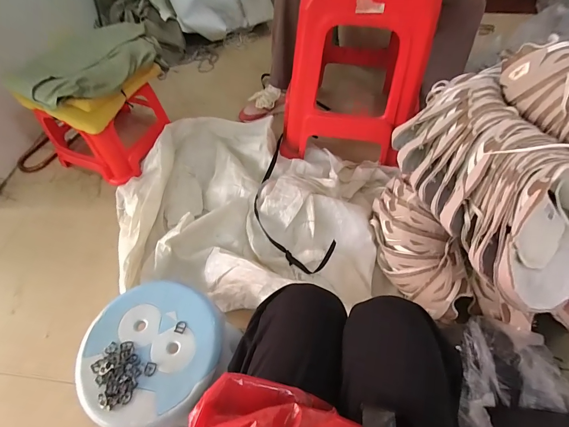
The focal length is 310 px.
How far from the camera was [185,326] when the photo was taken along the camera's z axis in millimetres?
539

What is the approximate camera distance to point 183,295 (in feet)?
1.839

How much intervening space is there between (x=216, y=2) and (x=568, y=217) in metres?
1.405

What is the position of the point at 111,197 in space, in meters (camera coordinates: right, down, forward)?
(-0.517, -0.047, 0.939)

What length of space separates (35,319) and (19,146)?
2.281 ft

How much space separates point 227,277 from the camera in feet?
2.352

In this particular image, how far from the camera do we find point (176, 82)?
1.261m

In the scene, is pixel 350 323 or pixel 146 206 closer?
pixel 350 323

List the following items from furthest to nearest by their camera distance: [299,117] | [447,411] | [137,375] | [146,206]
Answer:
[299,117], [146,206], [137,375], [447,411]

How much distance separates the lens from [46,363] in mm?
710

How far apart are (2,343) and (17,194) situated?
0.436 metres

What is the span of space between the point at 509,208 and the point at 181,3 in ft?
4.527

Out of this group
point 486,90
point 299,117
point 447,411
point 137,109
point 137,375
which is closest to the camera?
point 447,411

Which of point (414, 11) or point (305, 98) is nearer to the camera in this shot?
point (414, 11)

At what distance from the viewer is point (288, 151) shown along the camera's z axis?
3.345 feet

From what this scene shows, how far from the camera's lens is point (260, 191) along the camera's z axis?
32.84 inches

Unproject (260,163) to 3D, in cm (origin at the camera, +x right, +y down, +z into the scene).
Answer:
(-7.1, -15.0, 94.2)

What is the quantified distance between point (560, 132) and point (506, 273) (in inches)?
13.79

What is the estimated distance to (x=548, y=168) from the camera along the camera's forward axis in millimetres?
453

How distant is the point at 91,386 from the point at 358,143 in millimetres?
928

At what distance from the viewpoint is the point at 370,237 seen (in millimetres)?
797

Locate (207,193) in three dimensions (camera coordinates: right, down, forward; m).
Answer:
(-0.222, -0.058, 0.904)

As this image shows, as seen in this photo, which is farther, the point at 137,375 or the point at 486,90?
the point at 486,90
